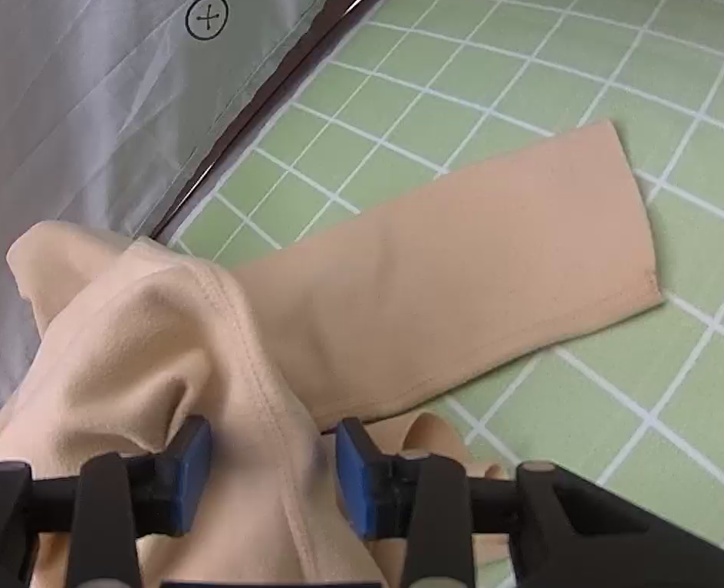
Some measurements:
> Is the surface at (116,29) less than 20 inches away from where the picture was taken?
yes
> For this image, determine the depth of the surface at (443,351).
Depth: 8.3 inches.
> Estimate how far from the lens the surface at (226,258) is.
About 12.2 inches from the camera.
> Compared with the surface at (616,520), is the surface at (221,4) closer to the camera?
no
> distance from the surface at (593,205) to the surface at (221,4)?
About 8.9 inches.
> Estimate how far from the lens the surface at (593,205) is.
Close to 8.0 inches.
